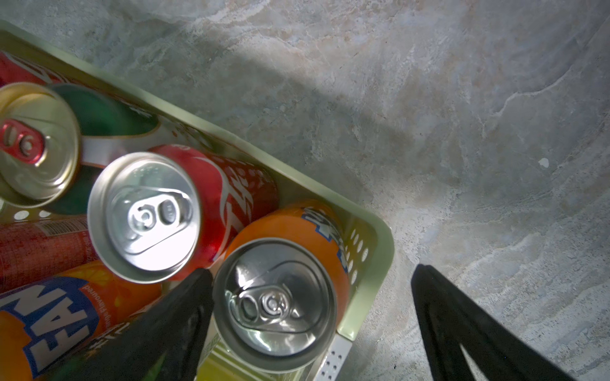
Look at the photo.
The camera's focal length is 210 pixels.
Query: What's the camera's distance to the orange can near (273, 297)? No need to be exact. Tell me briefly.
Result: Maybe 85mm.
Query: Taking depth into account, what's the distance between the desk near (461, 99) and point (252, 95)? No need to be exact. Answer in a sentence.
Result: The distance is about 198mm.
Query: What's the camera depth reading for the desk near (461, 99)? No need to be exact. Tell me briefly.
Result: Approximately 198mm.
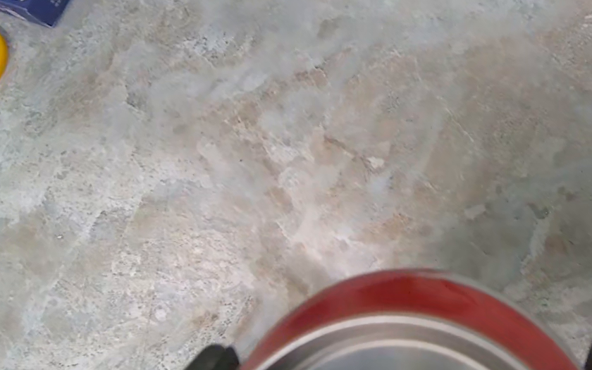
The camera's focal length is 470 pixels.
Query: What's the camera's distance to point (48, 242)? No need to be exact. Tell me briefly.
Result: Maybe 272mm.
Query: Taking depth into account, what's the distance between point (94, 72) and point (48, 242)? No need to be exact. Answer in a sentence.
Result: The distance is about 92mm.
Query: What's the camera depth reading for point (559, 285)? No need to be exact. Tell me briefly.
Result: Approximately 189mm.
